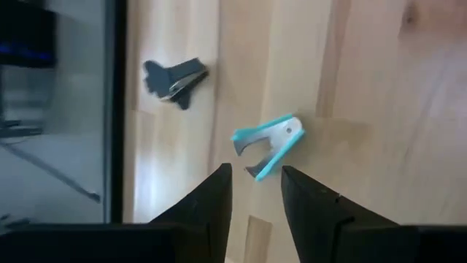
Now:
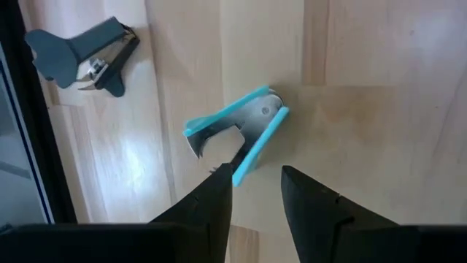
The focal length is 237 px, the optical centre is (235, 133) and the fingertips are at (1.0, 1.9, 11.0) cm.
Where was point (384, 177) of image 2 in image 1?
[366, 190]
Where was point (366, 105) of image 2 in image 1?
[357, 137]
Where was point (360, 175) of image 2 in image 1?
[349, 187]
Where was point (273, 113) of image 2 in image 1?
[293, 133]
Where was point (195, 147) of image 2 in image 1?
[239, 148]
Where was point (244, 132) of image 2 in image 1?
[272, 143]
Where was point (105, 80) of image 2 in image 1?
[178, 97]
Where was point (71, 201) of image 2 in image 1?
[124, 186]
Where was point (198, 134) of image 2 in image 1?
[242, 140]
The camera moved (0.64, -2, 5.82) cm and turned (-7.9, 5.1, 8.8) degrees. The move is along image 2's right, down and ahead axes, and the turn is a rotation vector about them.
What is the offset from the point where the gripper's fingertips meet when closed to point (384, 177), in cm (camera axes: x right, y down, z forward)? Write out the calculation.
In image 1: (366, 190)
Lens distortion: small
Without the rotation = (366, 190) rotated by (7.9, -5.1, -8.8) degrees = (342, 137)
Shift in x = 342 - 384 = -42 px
Pixels from centre = 342 - 235 = 107 px
Depth = (focal length × move right - pixels from centre × move ahead) / shift = (237 × 0.64 - 107 × 5.82) / (-42) = (151.68 - 622.74) / (-42) = -471.06 / (-42) = 11.2 cm
Right of the camera = (x - centre x) × depth / focal length = (384 - 235) × 11.2 / 237 = 7.0 cm
Down from the camera = (y - centre y) × depth / focal length = (177 - 133) × 11.2 / 237 = 2.1 cm
Offset = (right, down, depth) - fingertips = (7.0, 2.1, 11.2) - (1.0, 1.9, 11.0) = (6.0, 0.2, 0.2) cm
Is that point where the fingertips would close? no
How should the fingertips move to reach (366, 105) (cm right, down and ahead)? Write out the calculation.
In image 1: (357, 137)
Lens distortion: small
Without the rotation = (357, 137) rotated by (7.9, -5.1, -8.8) degrees = (330, 88)
Shift in x = 330 - 366 = -36 px
Pixels from centre = 330 - 235 = 95 px
Depth = (focal length × move right - pixels from centre × move ahead) / shift = (237 × 0.64 - 95 × 5.82) / (-36) = (151.68 - 552.9) / (-36) = -401.22 / (-36) = 11.1 cm
Right of the camera = (x - centre x) × depth / focal length = (366 - 235) × 11.1 / 237 = 6.1 cm
Down from the camera = (y - centre y) × depth / focal length = (105 - 133) × 11.1 / 237 = -1.3 cm
Offset = (right, down, depth) - fingertips = (6.1, -1.3, 11.1) - (1.0, 1.9, 11.0) = (5.1, -3.2, 0.1) cm
Is that point where the fingertips would close? no
